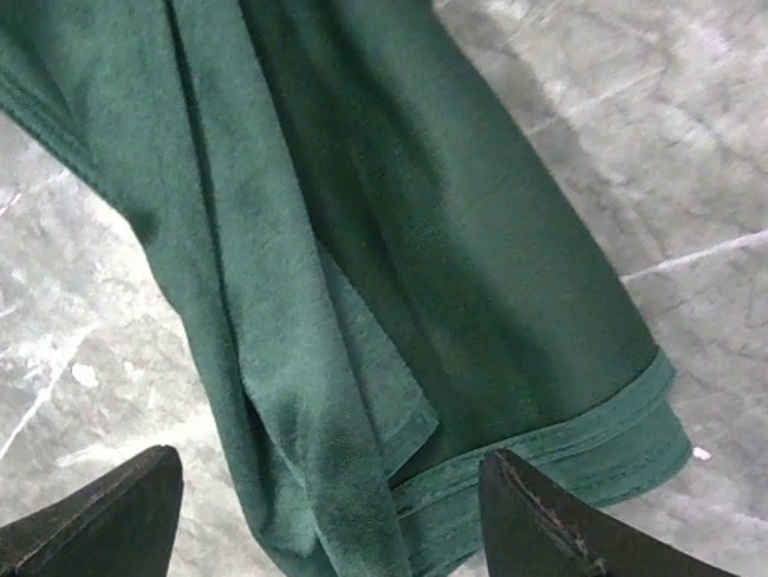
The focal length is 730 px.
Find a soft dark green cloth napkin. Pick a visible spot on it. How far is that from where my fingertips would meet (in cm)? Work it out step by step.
Where the fingertips would meet: at (328, 465), depth ≈ 14.9 cm
Soft dark green cloth napkin: at (267, 108), depth ≈ 17.3 cm
Forward = object depth - fingertip depth = 17.3 - 14.9 = 2.4 cm
Right of the fingertips ≈ -1.6 cm
Down from the fingertips ≈ -8.2 cm
Straight-line distance = √(forward² + right² + down²) = √(2.4² + (-1.6)² + (-8.2)²) = 8.7 cm
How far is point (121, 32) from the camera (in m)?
0.175
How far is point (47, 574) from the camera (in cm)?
8.6
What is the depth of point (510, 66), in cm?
16.6
